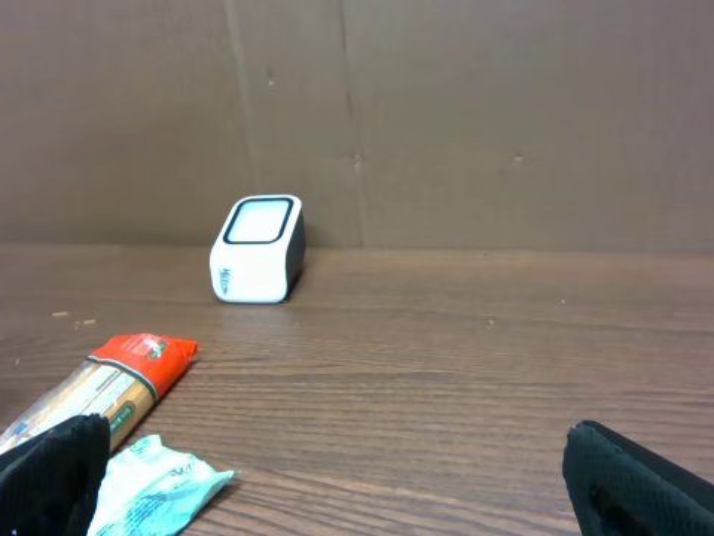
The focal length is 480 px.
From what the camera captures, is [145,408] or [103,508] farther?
[145,408]

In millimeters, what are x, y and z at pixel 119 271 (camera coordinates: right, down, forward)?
(-334, 5, 663)

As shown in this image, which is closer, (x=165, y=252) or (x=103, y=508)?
(x=103, y=508)

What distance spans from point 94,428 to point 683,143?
615 mm

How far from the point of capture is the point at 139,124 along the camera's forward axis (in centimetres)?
67.6

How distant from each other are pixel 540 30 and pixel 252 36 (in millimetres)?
332

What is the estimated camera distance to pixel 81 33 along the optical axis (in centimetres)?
63.9

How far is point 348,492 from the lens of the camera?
0.309 meters

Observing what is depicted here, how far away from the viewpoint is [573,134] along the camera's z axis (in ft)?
1.802

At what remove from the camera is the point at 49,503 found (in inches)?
3.04

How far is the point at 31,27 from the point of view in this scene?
65.2 centimetres

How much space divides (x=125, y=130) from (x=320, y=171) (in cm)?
30.1

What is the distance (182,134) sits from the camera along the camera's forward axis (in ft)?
2.188

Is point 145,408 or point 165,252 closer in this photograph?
point 145,408

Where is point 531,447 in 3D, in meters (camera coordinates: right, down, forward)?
(0.119, 0.122, 0.333)

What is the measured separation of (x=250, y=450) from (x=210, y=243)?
0.450 m

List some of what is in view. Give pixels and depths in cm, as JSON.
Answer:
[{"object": "brown wall", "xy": [460, 119], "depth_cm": 57.1}, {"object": "scanner", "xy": [259, 247], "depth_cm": 53.1}, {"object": "teal packet", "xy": [164, 484], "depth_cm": 28.7}]

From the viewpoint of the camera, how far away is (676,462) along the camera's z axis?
0.315 meters
